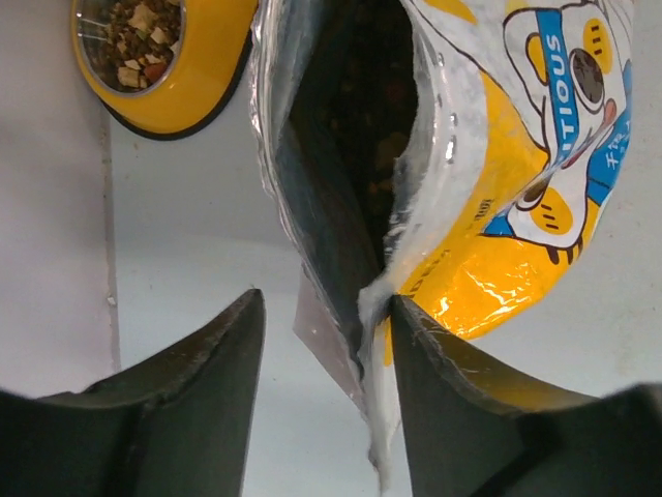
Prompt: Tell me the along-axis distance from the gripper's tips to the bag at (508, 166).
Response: Looks like 0.03 meters.

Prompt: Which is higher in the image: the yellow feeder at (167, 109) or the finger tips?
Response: The yellow feeder at (167, 109) is higher in the image.

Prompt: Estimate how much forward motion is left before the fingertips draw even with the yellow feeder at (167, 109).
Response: Approximately 0.31 meters.

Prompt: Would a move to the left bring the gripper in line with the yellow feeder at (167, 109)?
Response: yes

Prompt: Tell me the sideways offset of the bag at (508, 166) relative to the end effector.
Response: Something like 0.06 meters right.

